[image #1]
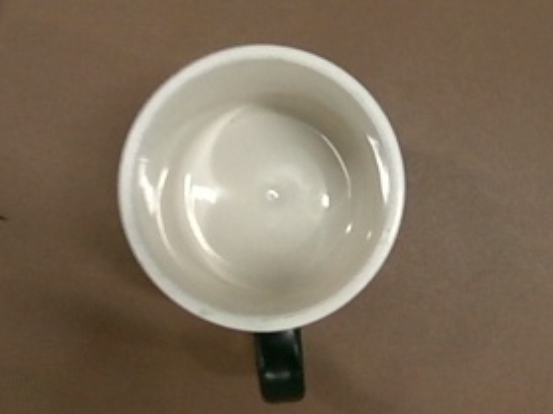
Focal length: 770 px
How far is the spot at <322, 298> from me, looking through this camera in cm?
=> 26.5 cm.
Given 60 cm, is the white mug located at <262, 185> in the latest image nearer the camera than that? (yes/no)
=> Yes.
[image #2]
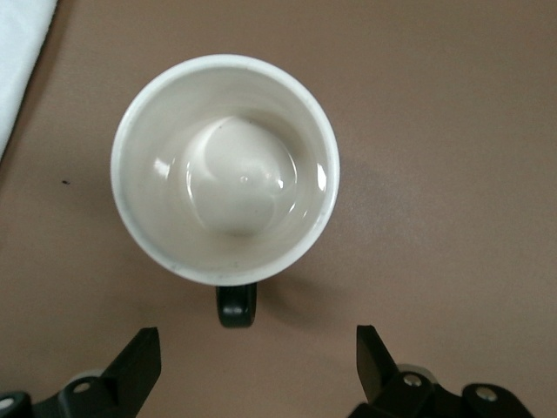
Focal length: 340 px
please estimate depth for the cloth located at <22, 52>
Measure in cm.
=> 21.0 cm.
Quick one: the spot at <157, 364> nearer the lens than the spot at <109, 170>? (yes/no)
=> Yes.
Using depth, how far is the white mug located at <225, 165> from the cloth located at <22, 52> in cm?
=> 14.4 cm.
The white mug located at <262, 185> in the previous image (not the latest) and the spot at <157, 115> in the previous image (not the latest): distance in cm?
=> 8.1 cm.
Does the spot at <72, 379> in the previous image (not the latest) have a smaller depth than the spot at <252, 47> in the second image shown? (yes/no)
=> No.
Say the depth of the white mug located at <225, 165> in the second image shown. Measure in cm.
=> 21.6 cm.
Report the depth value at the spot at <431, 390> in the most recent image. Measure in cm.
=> 10.0 cm.
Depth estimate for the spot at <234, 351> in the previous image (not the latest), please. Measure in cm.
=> 33.4 cm.
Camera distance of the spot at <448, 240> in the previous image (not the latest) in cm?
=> 33.3 cm.
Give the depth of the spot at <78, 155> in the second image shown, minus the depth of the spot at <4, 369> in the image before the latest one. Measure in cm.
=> -11.9 cm.
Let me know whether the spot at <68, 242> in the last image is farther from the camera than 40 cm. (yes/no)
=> No.
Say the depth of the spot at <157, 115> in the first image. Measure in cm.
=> 26.4 cm.
